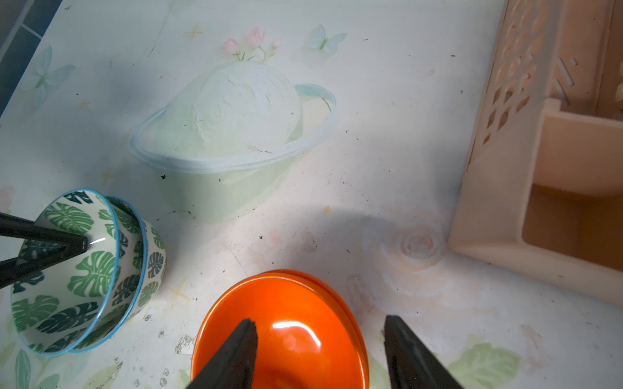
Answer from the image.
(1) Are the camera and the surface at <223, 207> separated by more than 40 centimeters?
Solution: no
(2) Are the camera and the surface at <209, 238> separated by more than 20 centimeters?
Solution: yes
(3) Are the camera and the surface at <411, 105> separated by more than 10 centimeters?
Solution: yes
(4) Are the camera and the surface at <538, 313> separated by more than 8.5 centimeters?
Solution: yes
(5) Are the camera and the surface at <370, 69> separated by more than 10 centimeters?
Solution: yes
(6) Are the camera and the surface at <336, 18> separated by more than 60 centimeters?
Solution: no
